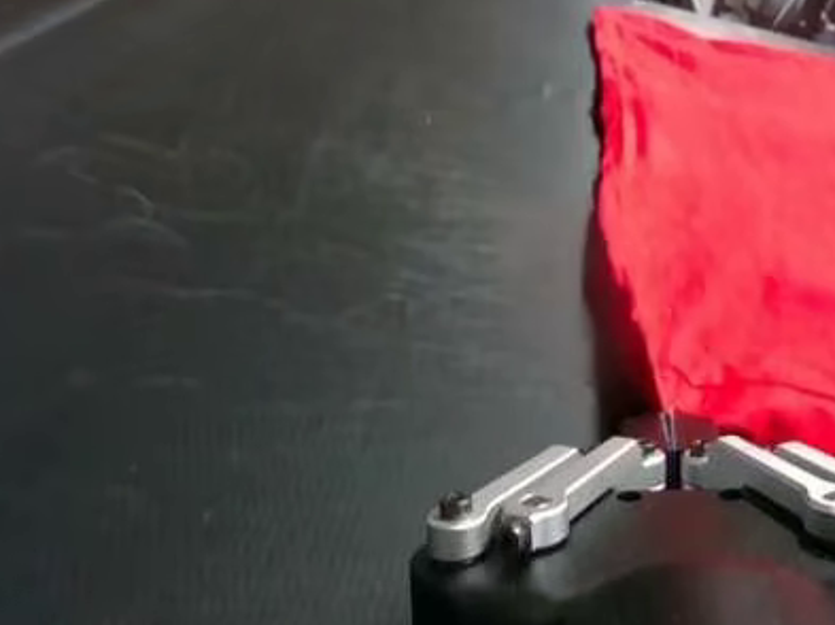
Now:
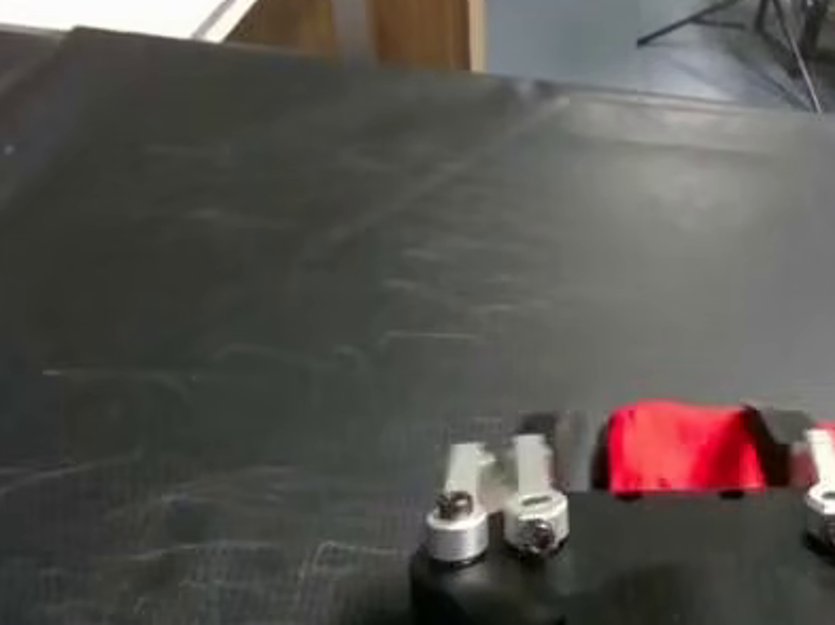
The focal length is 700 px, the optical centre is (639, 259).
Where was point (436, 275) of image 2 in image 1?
[500, 32]
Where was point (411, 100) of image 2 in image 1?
out of view
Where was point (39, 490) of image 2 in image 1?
[318, 51]
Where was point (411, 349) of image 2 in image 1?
[488, 50]
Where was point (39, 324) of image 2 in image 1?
[299, 6]
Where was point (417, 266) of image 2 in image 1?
[490, 27]
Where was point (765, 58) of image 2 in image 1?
hidden
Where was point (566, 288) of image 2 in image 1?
[571, 50]
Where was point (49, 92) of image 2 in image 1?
out of view
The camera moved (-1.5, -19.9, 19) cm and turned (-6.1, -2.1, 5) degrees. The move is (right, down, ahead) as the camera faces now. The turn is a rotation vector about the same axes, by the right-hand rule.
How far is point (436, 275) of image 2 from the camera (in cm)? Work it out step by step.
In image 1: (500, 32)
Lens distortion: small
With the camera's turn undone = (500, 32) rotated by (6.1, 2.1, -5) degrees = (498, -39)
Disparity in y = -39 - 275 = -314 px
Pixels from centre = -39 - 259 = -298 px
Depth = (focal length * move down - pixels from centre * move ahead) / disparity = (700 * (-19.9) - (-298) * 19) / (-314) = (-13930 - (-5662)) / (-314) = -8268 / (-314) = 26.3 cm
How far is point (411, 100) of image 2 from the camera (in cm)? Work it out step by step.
In image 1: out of view, so can't triangulate
Depth: about 34.2 cm
